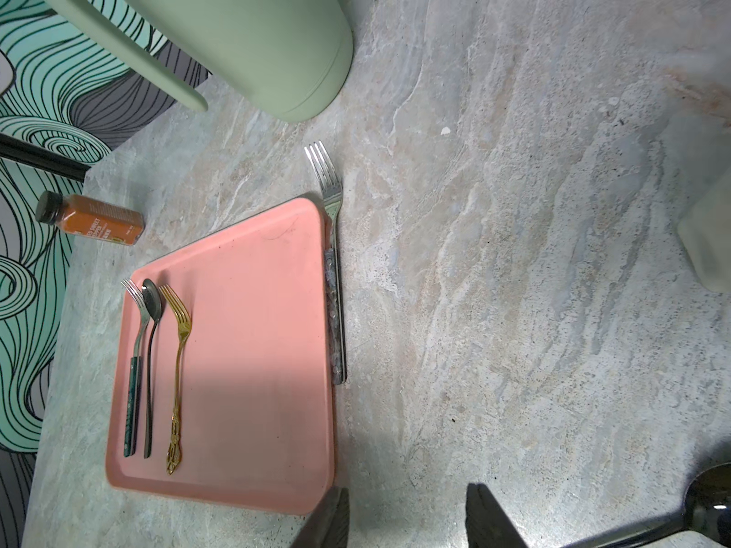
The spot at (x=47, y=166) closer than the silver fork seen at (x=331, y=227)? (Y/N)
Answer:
N.
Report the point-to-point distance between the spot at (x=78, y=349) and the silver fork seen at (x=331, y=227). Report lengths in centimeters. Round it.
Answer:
58 cm.
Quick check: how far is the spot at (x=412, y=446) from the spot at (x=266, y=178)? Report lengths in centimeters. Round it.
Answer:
29 cm.
